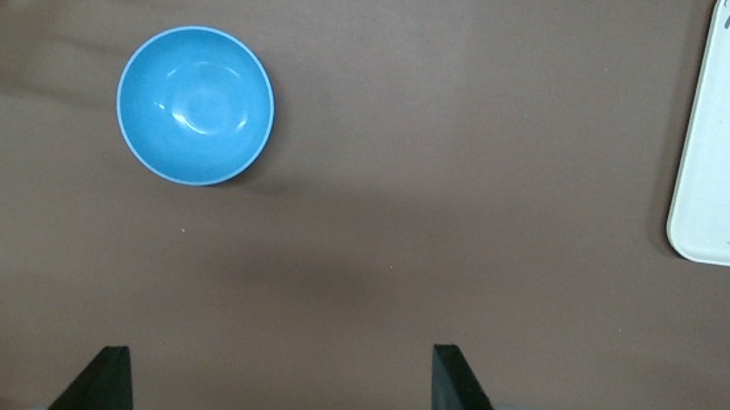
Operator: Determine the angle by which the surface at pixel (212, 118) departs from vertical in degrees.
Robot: 88
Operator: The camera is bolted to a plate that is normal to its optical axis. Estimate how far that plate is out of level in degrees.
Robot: 12
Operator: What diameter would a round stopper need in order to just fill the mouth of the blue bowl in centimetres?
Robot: 12.3
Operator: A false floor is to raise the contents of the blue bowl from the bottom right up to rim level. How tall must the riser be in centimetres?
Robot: 3.9
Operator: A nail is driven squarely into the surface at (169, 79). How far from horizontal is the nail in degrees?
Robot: 56
